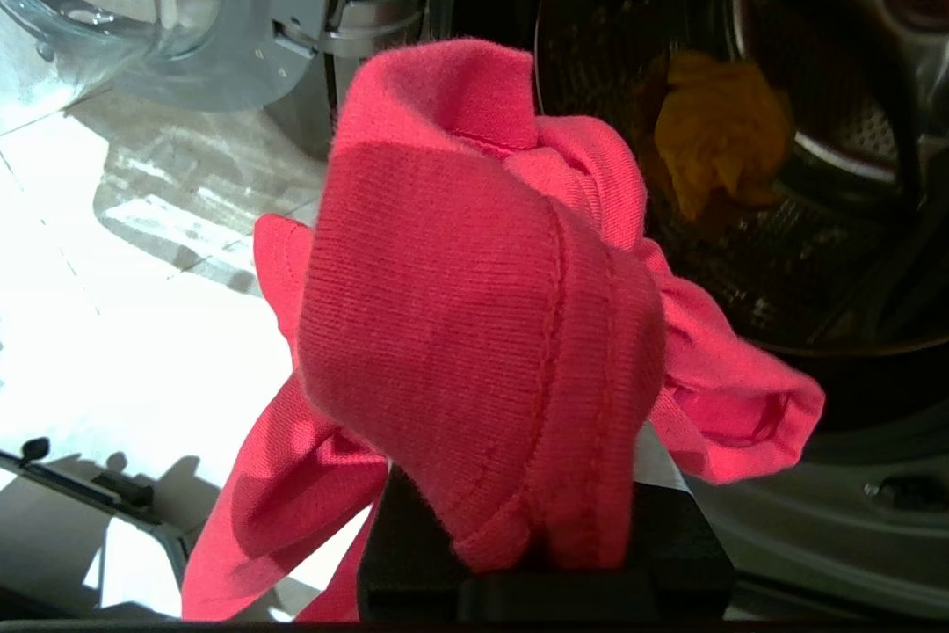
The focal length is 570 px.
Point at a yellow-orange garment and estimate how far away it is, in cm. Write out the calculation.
Location: (720, 123)
Endpoints: (705, 230), (736, 60)
Apparent size = sqrt((736 - 705)^2 + (230 - 60)^2) = 173 px
True size: about 21.2 cm
Depth = focal length * true size / apparent size = 570 * 21.2 / 173 = 69.8 cm
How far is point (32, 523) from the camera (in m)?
0.56
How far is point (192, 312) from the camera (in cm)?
85.4
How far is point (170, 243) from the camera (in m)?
0.87
